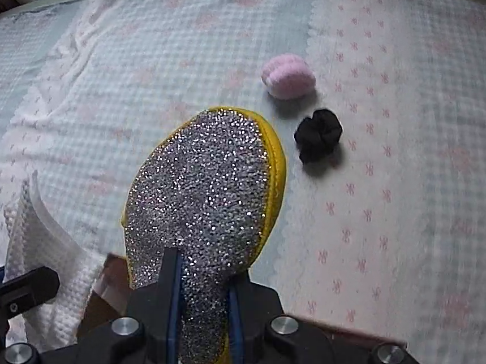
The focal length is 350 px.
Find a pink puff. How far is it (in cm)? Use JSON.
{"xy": [289, 75], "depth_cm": 45.0}
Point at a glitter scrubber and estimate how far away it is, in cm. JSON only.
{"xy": [205, 193], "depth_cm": 12.6}
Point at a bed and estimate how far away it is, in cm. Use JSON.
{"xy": [454, 147], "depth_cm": 37.4}
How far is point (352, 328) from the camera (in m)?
0.34
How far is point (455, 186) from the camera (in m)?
0.35
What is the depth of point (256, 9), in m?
0.59
